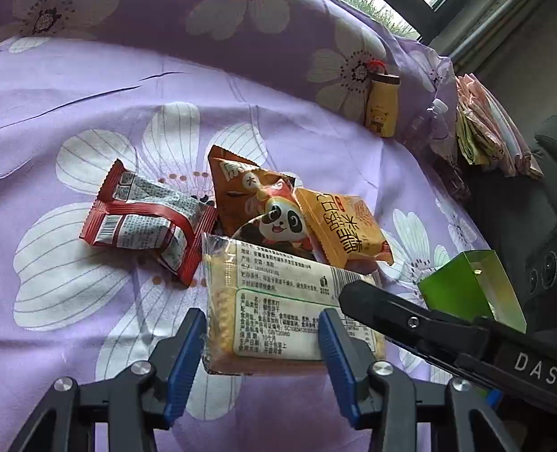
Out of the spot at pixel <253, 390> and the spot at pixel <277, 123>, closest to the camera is the spot at pixel <253, 390>.
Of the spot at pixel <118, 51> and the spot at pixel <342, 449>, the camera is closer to the spot at pixel <342, 449>.
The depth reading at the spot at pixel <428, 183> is 522 millimetres.
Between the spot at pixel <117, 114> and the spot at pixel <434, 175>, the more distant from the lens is the spot at pixel <434, 175>.
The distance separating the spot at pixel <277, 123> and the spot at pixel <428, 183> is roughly 376 millimetres.
